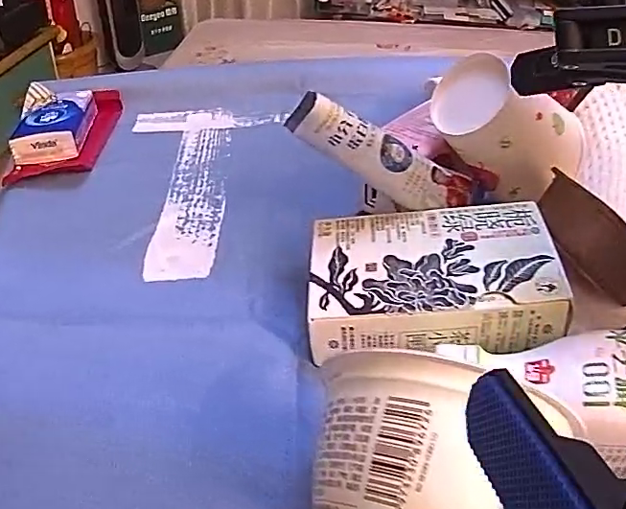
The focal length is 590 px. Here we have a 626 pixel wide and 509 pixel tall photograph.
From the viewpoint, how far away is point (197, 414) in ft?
0.804

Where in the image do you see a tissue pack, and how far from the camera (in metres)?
(56,133), 0.393 metres

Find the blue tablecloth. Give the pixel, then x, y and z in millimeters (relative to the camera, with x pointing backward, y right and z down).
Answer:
[127, 354], at (-271, -88, 49)

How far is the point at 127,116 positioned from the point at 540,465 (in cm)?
45.6

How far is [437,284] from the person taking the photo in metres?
0.257

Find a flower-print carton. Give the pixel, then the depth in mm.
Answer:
[434,277], 260 mm

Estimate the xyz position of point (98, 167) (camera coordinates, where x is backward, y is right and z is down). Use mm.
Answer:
(-408, -156, -64)

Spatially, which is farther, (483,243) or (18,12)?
(18,12)

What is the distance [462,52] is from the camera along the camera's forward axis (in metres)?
2.093

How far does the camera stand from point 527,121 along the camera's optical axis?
29.2 cm

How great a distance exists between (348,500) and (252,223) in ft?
0.720

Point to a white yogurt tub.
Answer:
[396,469]

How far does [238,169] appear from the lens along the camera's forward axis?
0.402 metres

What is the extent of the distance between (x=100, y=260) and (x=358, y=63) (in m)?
0.296

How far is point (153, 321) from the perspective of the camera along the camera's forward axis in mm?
289

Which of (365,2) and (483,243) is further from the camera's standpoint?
(365,2)

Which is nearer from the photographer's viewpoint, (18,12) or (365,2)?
(18,12)

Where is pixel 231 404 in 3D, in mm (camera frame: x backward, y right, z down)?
(-250, -34, 66)

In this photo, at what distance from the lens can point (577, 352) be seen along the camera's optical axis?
0.209 m

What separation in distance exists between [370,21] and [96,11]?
120.4 cm

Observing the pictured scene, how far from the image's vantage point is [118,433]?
0.235 m
